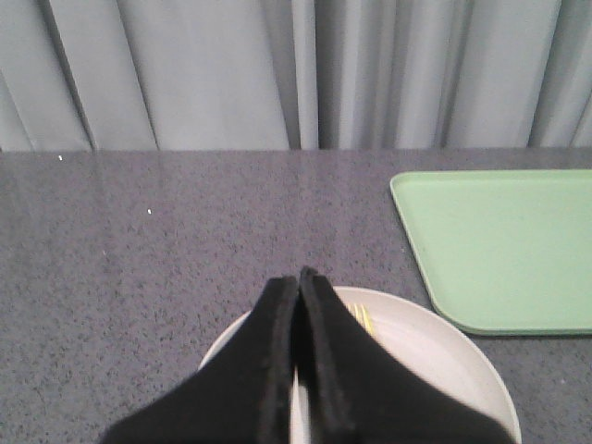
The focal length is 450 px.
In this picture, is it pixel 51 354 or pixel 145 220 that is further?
pixel 145 220

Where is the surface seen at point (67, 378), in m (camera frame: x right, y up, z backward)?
(-0.167, -0.129, -0.332)

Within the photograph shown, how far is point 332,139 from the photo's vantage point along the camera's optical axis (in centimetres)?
68.6

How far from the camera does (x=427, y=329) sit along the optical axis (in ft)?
1.12

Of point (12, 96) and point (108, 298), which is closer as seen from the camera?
point (108, 298)

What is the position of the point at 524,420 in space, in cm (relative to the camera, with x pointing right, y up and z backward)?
(14.8, -14.3, -29.8)

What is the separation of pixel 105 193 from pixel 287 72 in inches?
11.32

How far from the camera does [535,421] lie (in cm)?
29.7

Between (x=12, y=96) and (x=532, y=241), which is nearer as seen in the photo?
(x=532, y=241)

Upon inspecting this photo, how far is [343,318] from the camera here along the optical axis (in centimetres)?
9.5

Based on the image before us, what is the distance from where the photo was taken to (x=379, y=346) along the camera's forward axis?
3.30 inches

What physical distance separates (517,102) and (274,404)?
670mm

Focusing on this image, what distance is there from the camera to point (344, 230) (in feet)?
1.59

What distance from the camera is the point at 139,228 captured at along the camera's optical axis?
49.6cm

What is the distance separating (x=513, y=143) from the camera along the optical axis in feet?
2.20

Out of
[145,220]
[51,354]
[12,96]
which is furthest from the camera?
[12,96]

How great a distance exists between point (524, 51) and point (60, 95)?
0.63 metres

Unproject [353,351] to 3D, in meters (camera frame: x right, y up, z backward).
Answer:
(0.010, -0.027, -0.081)

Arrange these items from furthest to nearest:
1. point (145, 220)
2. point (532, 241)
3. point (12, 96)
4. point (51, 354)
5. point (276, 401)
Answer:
point (12, 96) → point (145, 220) → point (532, 241) → point (51, 354) → point (276, 401)

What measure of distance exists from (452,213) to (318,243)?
0.524 ft

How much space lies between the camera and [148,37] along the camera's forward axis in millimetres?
597

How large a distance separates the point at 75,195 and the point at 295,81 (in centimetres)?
32.3

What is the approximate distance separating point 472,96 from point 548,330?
1.285ft
